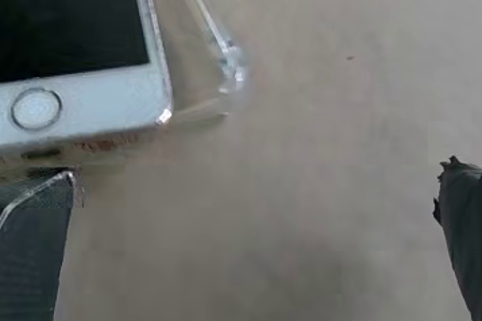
If the white smartphone were pushed to the left in the image, would it end up nearer the photo's centre?
No
Would the white smartphone have to move rightward in the picture to reach its centre?
Yes
If the photo were read like a map with north at the top, which of the white smartphone or the home button at [37, 109] would be further south?
The home button
Compared with the white smartphone, does the home button at [37, 109] have more room between it and the photo's top edge?
Yes
